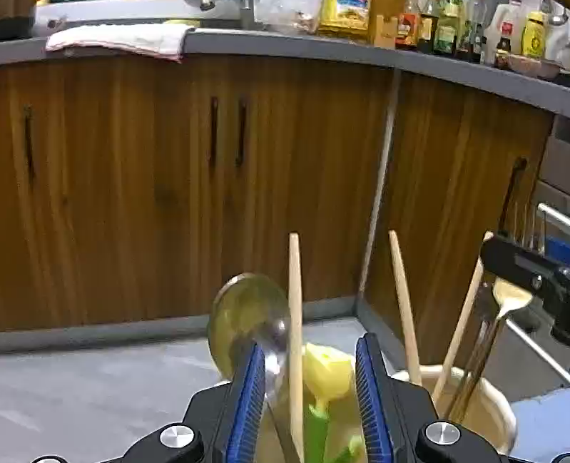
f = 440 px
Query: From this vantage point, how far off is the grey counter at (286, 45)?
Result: approximately 87.9 centimeters
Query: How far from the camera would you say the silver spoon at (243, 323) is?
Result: approximately 17.3 centimeters
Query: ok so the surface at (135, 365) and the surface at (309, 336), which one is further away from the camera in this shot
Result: the surface at (309, 336)
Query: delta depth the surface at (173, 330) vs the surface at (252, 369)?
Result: approximately 103.2 centimeters
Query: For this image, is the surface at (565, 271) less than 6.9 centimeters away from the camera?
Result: no
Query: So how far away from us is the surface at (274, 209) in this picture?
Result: approximately 107.0 centimeters
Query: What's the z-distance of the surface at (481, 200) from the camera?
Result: approximately 77.5 centimeters
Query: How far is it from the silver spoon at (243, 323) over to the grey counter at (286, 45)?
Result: approximately 82.8 centimeters
